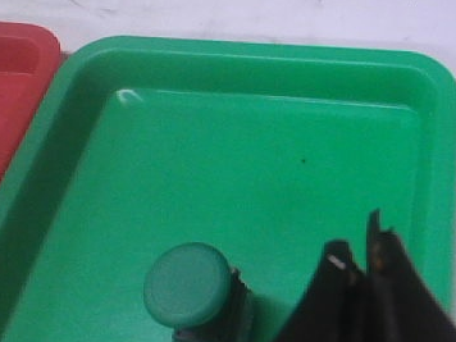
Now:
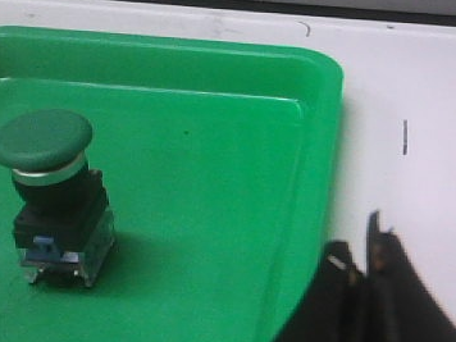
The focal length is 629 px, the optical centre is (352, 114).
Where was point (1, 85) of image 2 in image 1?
[122, 101]
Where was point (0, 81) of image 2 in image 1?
[120, 92]
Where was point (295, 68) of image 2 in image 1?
[407, 78]
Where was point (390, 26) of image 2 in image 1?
out of view
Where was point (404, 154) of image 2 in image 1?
out of view
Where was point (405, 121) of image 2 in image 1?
out of view
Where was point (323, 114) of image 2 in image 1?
[441, 157]
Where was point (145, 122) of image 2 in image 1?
[263, 145]
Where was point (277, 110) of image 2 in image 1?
[390, 121]
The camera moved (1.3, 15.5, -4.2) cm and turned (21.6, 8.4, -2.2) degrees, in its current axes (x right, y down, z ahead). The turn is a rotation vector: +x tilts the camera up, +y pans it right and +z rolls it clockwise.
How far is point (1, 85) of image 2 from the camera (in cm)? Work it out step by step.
Same point in image 1: (122, 101)
Lens distortion: too large to triangulate
Depth: about 42.2 cm
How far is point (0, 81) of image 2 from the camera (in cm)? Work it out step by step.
Same point in image 1: (120, 92)
Lens distortion: small
With the camera's turn undone = (120, 92) rotated by (-21.6, -8.4, 2.2) degrees = (-14, 333)
Shift in y = 333 - 81 = 252 px
Pixels from centre = 333 - 114 = 219 px
Depth = (focal length * move down - pixels from centre * move ahead) / shift = (629 * 15.5 - 219 * (-4.2)) / 252 = (9749.5 - (-919.8)) / 252 = 10669.3 / 252 = 42.3 cm
